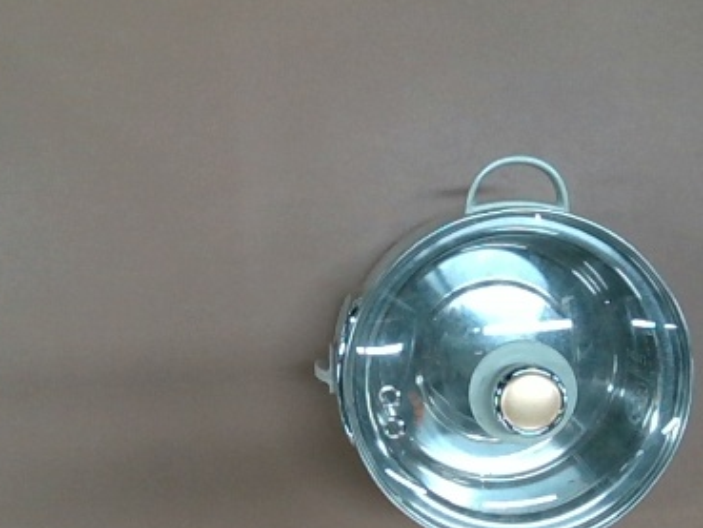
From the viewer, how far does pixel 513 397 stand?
1.492 feet

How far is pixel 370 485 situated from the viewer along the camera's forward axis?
63.9cm

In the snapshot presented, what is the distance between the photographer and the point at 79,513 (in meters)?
0.65

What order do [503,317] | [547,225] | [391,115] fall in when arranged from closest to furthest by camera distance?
1. [547,225]
2. [503,317]
3. [391,115]

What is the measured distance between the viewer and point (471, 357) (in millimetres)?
583

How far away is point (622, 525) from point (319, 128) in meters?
0.44

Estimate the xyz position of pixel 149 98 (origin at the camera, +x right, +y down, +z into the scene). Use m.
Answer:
(-0.169, -0.138, 0.640)

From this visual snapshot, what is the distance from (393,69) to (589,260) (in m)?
0.23

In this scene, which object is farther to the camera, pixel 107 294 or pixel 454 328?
pixel 107 294

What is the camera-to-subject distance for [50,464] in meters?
0.65

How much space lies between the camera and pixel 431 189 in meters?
0.63

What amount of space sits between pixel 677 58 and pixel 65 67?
0.51m

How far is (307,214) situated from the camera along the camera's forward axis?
0.64 m

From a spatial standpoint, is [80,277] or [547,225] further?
[80,277]

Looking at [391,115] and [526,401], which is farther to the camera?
[391,115]

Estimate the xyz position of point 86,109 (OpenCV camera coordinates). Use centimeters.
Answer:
(-22.3, -12.9, 64.3)

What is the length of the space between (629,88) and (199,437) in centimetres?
47.3

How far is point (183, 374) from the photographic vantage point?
644 millimetres

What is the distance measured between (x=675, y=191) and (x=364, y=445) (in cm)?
34.0

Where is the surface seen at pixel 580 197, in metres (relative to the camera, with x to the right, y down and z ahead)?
(0.193, -0.056, 0.625)

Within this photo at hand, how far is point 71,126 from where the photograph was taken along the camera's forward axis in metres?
0.64

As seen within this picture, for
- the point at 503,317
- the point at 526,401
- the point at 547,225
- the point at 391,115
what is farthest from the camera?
the point at 391,115

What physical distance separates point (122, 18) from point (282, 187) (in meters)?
0.19
